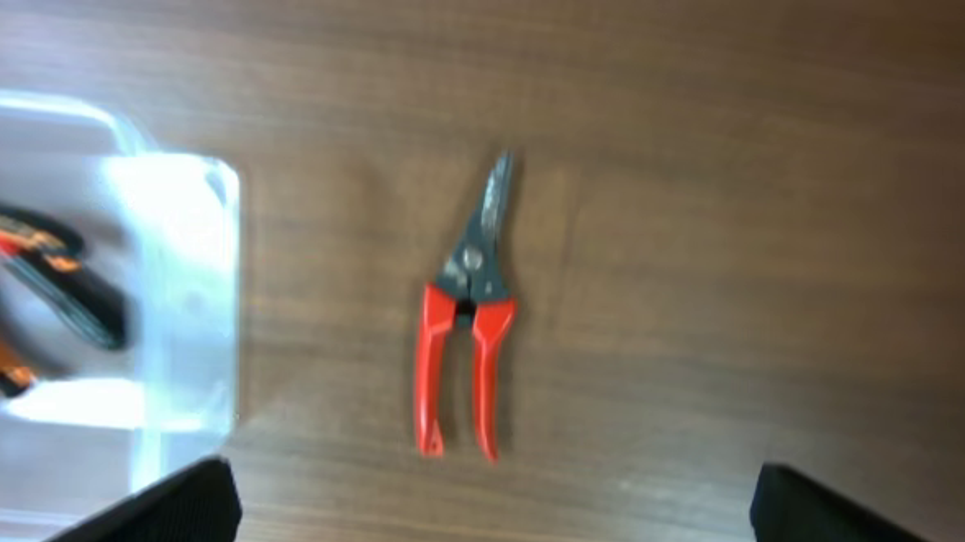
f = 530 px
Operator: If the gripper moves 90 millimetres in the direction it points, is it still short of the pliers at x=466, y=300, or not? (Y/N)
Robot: Y
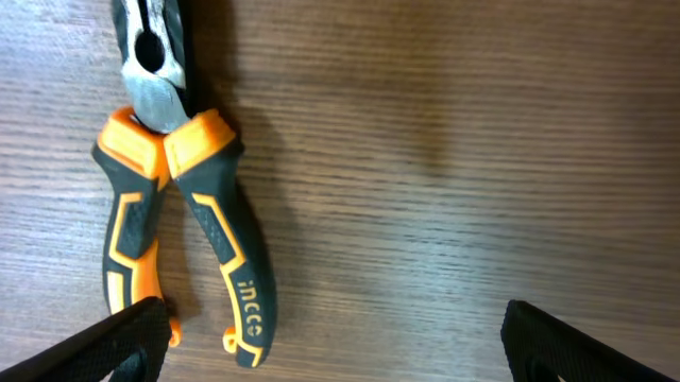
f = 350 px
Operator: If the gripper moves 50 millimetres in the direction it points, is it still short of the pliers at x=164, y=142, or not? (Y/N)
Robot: N
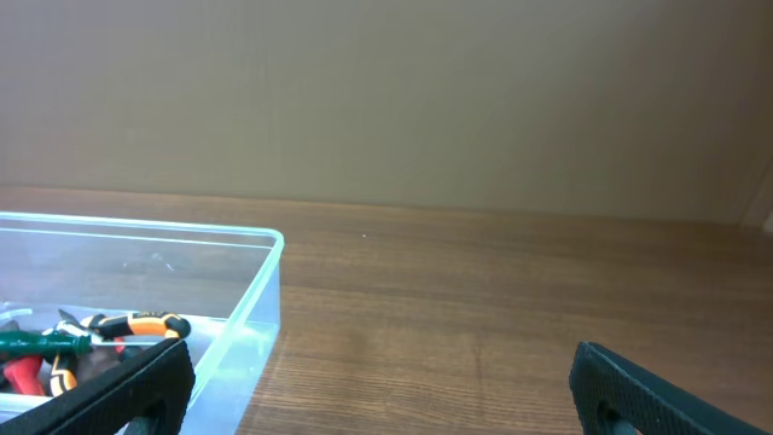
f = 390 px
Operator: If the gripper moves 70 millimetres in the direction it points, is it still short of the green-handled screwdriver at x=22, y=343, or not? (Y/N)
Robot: Y
